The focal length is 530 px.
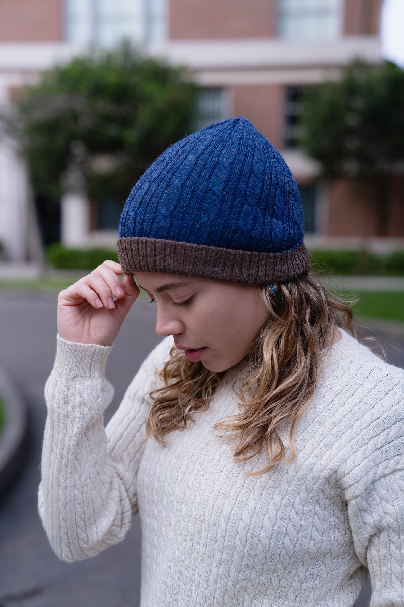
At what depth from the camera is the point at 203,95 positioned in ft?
58.4

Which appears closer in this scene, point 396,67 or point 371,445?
point 371,445

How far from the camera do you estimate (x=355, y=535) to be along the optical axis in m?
1.18

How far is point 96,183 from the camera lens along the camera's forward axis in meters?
16.3

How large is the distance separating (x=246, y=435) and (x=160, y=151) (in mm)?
15126

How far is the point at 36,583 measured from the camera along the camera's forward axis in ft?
9.70

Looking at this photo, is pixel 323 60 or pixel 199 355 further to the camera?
pixel 323 60

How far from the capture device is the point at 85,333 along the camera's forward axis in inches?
55.1

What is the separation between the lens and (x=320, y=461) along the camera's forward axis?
3.82ft

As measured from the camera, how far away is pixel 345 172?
15719mm

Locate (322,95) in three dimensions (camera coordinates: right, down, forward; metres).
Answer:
(3.42, -5.87, 15.07)

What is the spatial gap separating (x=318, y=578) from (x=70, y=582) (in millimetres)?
2221

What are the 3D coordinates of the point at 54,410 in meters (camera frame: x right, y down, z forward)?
(-0.37, 0.27, 1.33)

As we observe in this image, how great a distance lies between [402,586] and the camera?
116cm

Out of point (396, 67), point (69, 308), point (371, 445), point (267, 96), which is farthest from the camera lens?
point (267, 96)

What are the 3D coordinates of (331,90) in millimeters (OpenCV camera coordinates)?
(3686, -6042, 15102)

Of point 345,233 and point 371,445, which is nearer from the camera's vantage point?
point 371,445

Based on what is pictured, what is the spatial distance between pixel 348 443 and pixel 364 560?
0.30m

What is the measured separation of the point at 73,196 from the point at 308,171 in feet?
25.6

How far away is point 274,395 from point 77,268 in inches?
666

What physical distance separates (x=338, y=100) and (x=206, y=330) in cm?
1523

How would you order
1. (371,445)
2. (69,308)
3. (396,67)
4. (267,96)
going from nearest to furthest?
(371,445)
(69,308)
(396,67)
(267,96)

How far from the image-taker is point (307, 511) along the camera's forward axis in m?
1.18
